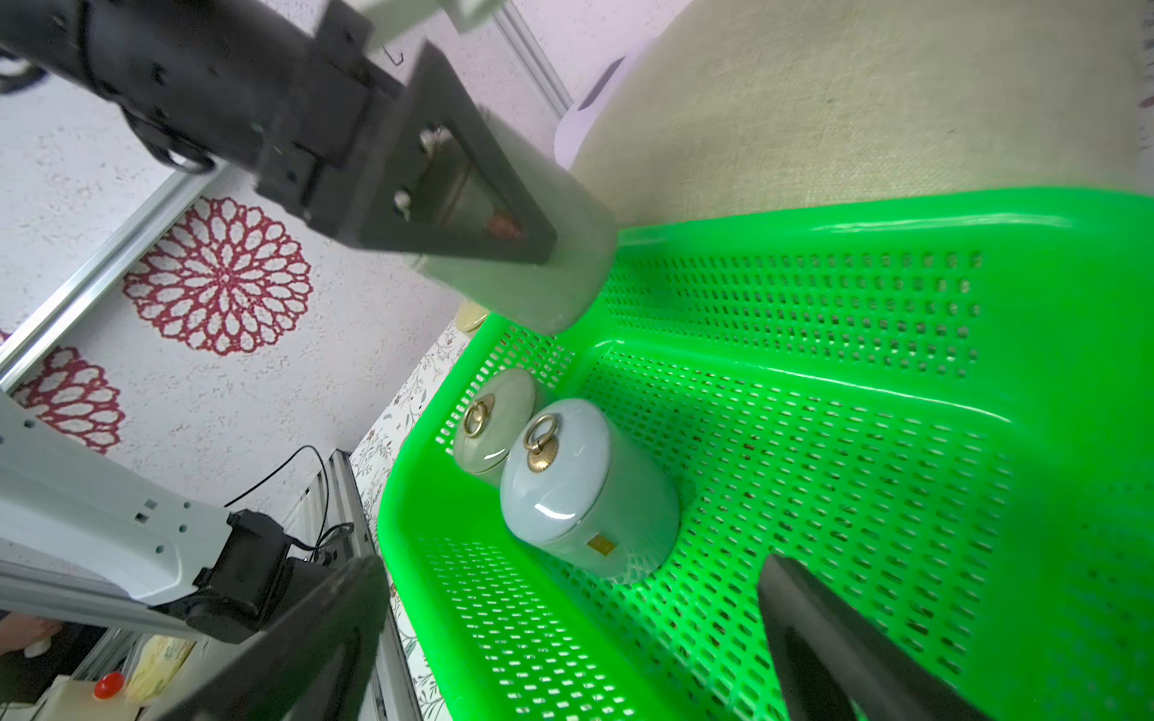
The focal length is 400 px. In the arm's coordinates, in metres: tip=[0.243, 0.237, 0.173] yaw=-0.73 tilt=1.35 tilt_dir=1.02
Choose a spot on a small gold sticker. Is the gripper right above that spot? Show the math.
Small gold sticker: pixel (598, 542)
Where the gripper would land: (790, 697)
Gap right in the picture ≈ -0.057 m
Gap up in the picture ≈ 0.056 m
Picture right, in the arm's axes = (cos(yaw), sin(yaw)) = (cos(-0.73), sin(-0.73)) = (0.745, -0.667)
Picture up, in the arm's axes = (-sin(yaw), cos(yaw)) = (0.667, 0.745)
Move = gap right × picture right + gap up × picture up = -0.057 × (0.745, -0.667) + 0.056 × (0.667, 0.745) = (-0.005, 0.080) m
Target = tip + move = (0.243, 0.237) + (-0.005, 0.080) = (0.238, 0.317) m
Distance to move = √((-0.005)² + 0.080²) = 0.080 m
Lined up (within 0.02 m)? 0.080 ≥ 0.02, so no
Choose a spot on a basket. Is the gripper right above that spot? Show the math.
Basket: pixel (875, 374)
Where the gripper would land: (790, 697)
Gap right in the picture ≈ 0.096 m
Gap up in the picture ≈ 0.121 m
Picture right, in the arm's axes = (cos(yaw), sin(yaw)) = (cos(-0.73), sin(-0.73)) = (0.745, -0.667)
Picture up, in the arm's axes = (-sin(yaw), cos(yaw)) = (0.667, 0.745)
Move = gap right × picture right + gap up × picture up = 0.096 × (0.745, -0.667) + 0.121 × (0.667, 0.745) = (0.152, 0.026) m
Target = tip + move = (0.243, 0.237) + (0.152, 0.026) = (0.395, 0.263) m
Distance to move = √(0.152² + 0.026²) = 0.154 m
Lined up (within 0.02 m)? 0.154 ≥ 0.02, so no
